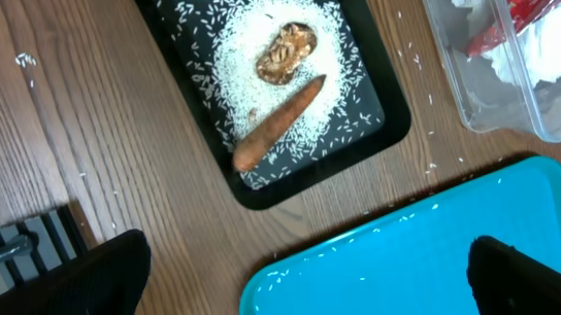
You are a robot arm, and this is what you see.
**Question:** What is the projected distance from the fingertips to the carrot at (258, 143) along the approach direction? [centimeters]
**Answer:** about 21 centimeters

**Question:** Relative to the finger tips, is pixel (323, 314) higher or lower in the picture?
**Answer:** lower

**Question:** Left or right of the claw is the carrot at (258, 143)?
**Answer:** left

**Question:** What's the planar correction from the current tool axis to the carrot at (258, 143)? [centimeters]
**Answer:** 5 centimeters left, 8 centimeters down

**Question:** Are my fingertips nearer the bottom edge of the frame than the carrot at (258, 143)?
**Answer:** yes

